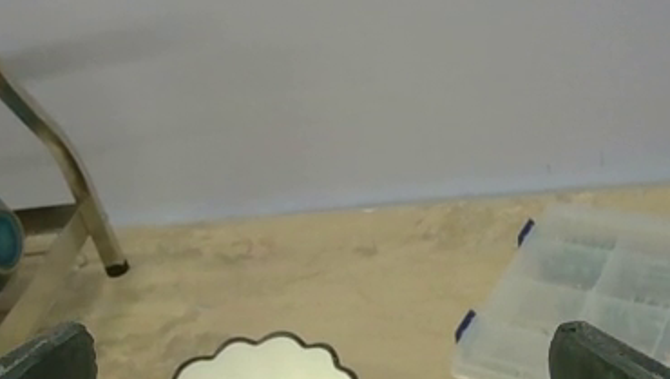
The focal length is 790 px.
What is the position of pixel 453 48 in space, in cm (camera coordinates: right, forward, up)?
(10.6, 71.8, 12.5)

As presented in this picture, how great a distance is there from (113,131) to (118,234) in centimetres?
10.8

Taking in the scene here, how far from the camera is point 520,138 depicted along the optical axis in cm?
75.2

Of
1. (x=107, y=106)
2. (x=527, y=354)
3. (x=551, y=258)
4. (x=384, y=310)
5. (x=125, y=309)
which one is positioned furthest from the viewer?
(x=107, y=106)

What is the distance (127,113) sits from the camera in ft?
2.64

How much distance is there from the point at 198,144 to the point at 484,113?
0.29 meters

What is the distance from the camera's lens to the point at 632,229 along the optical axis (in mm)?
602

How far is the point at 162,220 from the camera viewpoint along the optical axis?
864mm

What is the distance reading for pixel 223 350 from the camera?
1.751ft

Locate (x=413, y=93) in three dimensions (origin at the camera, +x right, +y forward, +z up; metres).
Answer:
(0.073, 0.746, 0.088)

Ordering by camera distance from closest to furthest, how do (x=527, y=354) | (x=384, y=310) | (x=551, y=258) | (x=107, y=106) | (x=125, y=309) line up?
(x=527, y=354) → (x=551, y=258) → (x=384, y=310) → (x=125, y=309) → (x=107, y=106)

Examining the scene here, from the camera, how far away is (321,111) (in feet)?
2.52

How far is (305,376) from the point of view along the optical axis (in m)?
0.53

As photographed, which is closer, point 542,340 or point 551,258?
point 542,340

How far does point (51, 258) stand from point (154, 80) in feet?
0.68

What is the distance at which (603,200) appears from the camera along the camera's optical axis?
717 mm

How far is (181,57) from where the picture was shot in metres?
0.76

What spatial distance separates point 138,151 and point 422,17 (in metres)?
0.33

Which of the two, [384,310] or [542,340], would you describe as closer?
[542,340]

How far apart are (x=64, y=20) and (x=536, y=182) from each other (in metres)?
0.48

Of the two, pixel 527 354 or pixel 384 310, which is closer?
pixel 527 354

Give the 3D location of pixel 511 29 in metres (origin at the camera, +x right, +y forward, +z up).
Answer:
(0.153, 0.701, 0.138)

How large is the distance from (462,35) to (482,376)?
326mm
